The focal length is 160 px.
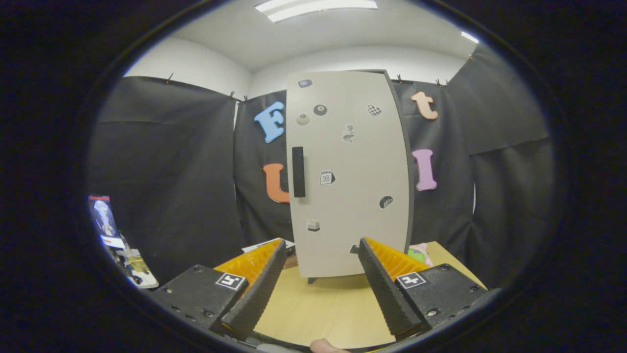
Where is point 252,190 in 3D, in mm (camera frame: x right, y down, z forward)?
(-484, 63, 1110)

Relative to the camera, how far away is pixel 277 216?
3.501ft

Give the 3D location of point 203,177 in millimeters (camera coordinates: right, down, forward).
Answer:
(-786, -45, 897)

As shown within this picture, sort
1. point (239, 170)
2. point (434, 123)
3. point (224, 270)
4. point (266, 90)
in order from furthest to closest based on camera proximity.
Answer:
1. point (266, 90)
2. point (239, 170)
3. point (434, 123)
4. point (224, 270)

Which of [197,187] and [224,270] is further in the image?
[197,187]

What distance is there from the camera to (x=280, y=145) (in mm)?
1063

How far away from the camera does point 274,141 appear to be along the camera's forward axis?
1.07 m

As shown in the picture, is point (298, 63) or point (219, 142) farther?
point (298, 63)

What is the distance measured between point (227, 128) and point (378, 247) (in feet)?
4.44

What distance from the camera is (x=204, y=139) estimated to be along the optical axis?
0.89 metres

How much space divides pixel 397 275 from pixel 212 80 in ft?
7.02

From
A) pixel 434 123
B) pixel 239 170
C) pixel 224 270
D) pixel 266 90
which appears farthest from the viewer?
pixel 266 90

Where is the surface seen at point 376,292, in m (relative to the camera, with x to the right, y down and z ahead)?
(0.041, 0.089, 0.082)

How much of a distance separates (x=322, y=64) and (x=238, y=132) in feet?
4.25

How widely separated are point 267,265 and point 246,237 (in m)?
1.25

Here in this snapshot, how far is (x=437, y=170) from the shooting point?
80.3 cm

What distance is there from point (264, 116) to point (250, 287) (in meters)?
1.27

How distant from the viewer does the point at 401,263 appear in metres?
0.09

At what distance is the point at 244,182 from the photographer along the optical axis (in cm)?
111.8

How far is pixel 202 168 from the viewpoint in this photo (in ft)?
2.92

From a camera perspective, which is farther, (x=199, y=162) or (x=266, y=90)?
(x=266, y=90)

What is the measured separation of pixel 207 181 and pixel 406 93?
1567 millimetres

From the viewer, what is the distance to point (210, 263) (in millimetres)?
809
